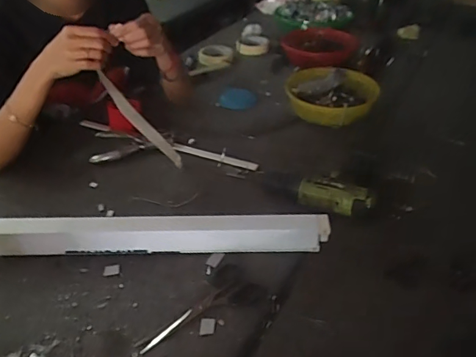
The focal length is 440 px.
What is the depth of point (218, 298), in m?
0.550
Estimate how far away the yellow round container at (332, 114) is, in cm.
92.0
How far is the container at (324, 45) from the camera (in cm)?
113.5
